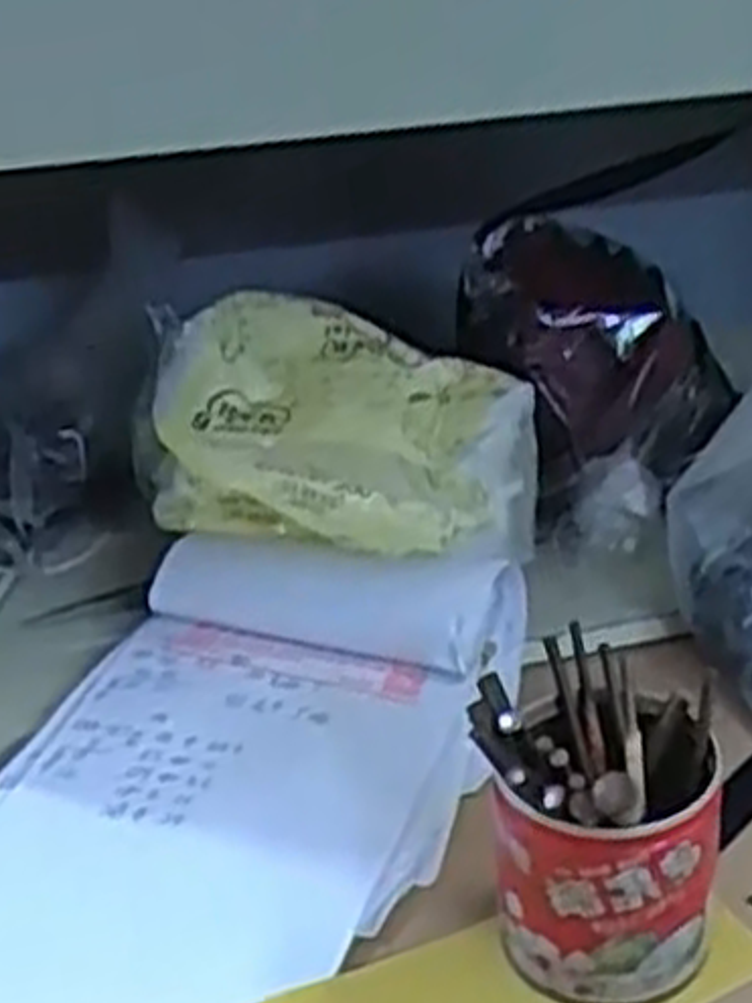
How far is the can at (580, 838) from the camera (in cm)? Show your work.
Edges: (575, 621), (632, 1002)
Real size: about 11.5 cm
Size in the image = sqrt((632 - 575)^2 + (1002 - 621)^2) = 385 px
Focal length: about 1510 px
Depth = focal length * real size / size in the image = 1510 * 11.5 / 385 = 45.1 cm
